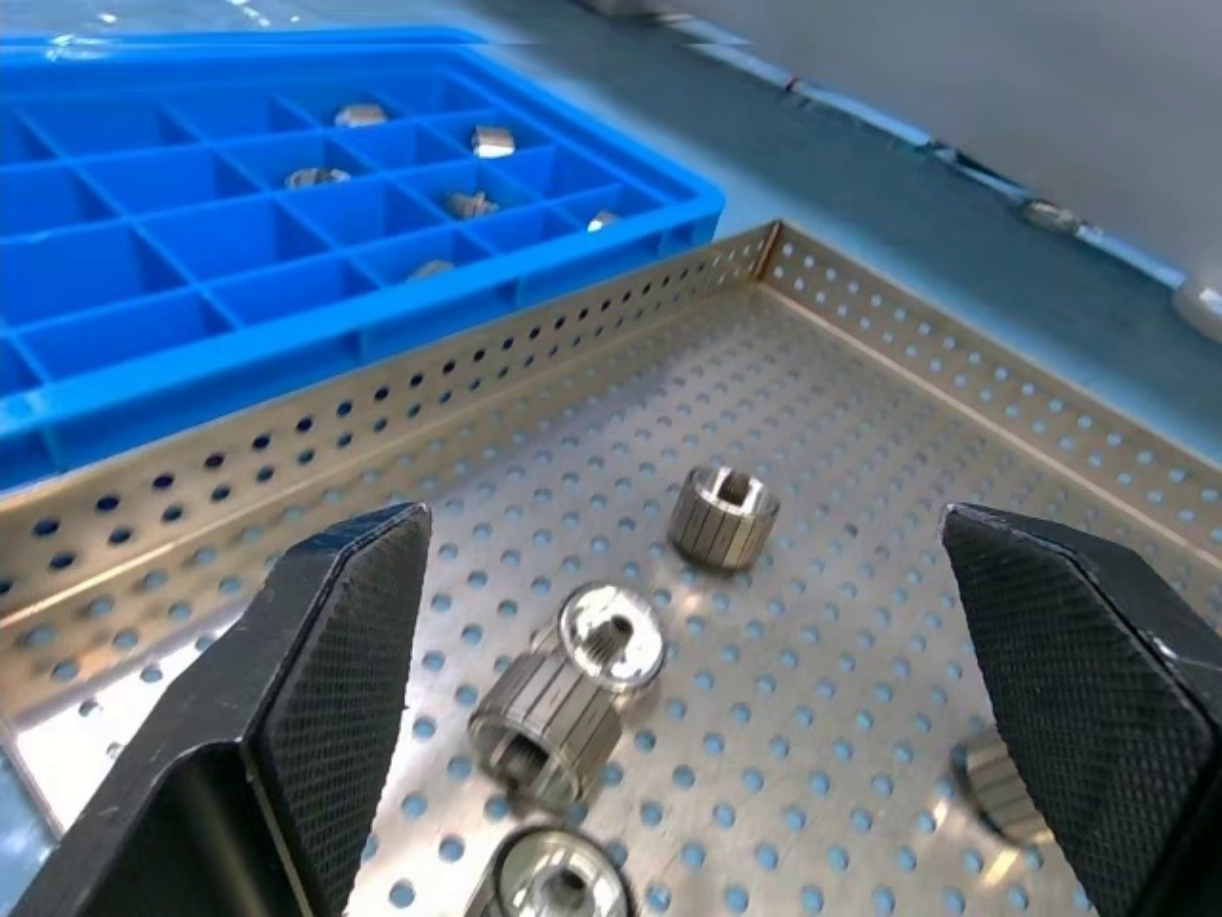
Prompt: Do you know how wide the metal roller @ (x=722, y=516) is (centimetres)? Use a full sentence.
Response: Width-wise, the metal roller @ (x=722, y=516) comes in at 3.4 centimetres.

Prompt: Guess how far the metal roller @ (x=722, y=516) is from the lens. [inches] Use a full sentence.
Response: In camera coordinates, the metal roller @ (x=722, y=516) has a depth of 10.8 inches.

